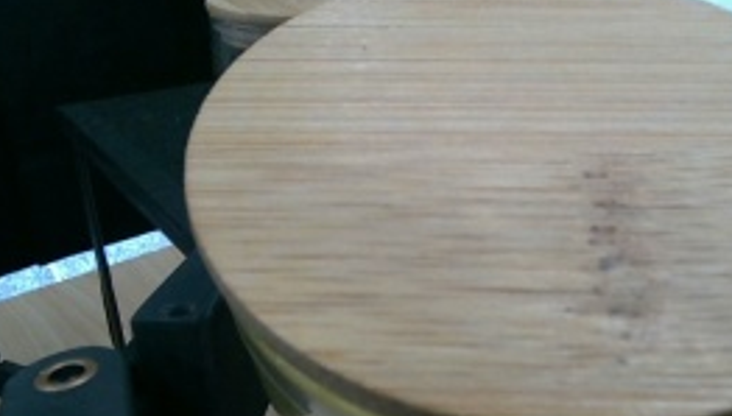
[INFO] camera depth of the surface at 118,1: 1.22 m
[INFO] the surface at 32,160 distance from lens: 1.26 m
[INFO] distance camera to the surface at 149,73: 1.32 m
